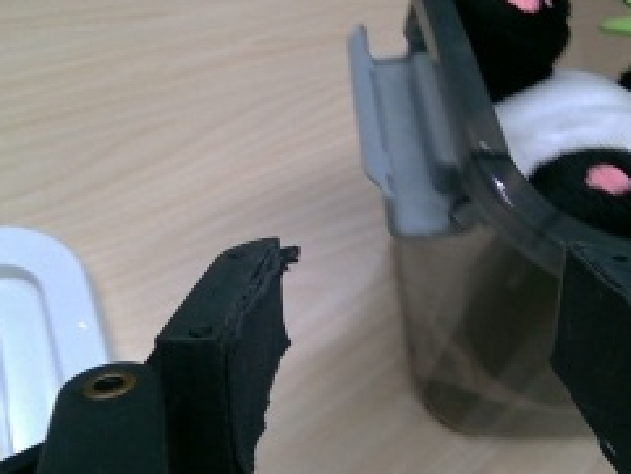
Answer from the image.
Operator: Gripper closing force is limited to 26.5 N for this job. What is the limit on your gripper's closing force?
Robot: The closing force is limited to 26.5 N.
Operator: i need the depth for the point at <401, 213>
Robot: about 0.16 m
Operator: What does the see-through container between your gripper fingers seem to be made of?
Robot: Clear, tinted plastic
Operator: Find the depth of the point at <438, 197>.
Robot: about 0.16 m
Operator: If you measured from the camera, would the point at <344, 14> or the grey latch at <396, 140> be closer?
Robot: the grey latch at <396, 140>
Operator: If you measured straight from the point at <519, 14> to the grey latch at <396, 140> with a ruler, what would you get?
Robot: about 0.07 m
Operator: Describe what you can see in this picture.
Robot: Dark gripper fingers reach over a light wood-look table toward a see-through container with a grey latch holding a black and white plush item with pink patches, with part of a white plastic-looking object at the left.
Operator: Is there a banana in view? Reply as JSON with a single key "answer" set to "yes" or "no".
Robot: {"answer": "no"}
